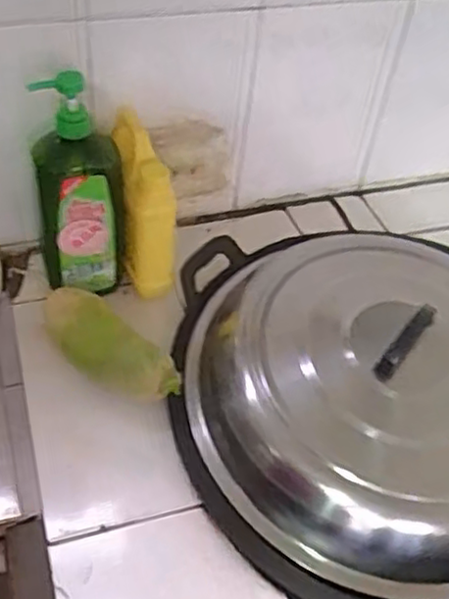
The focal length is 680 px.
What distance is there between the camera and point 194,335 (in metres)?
0.82

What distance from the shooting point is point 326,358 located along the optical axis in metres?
0.79

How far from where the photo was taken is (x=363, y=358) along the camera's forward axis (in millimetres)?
779

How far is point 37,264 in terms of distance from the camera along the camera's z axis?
892 mm

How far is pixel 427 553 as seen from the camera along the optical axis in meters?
0.67

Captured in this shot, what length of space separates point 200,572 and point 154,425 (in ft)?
0.48

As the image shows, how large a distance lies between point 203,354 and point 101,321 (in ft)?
0.44

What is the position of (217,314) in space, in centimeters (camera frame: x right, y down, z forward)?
(-0.9, 1.6, 81.4)

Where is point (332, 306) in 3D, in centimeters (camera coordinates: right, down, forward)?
(12.0, 0.6, 77.0)

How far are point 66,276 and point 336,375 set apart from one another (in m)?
0.33

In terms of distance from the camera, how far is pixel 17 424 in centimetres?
83.8

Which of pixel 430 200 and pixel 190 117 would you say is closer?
pixel 190 117

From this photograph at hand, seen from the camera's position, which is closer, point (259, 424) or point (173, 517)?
point (173, 517)

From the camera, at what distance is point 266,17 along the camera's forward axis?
775 mm

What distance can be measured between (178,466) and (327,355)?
8.40 inches

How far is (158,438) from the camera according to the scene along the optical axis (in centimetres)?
70.4

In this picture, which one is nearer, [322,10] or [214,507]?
[214,507]

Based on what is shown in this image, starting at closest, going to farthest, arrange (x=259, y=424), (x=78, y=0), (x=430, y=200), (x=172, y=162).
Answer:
(x=78, y=0), (x=259, y=424), (x=172, y=162), (x=430, y=200)

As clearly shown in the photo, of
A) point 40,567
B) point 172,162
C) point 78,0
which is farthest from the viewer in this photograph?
point 40,567

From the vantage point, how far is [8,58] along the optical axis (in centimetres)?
70.3

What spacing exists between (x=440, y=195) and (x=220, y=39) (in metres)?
0.46

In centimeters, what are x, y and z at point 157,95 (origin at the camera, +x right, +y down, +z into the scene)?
(-8.1, -24.6, 80.4)

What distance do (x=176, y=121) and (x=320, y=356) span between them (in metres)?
0.33
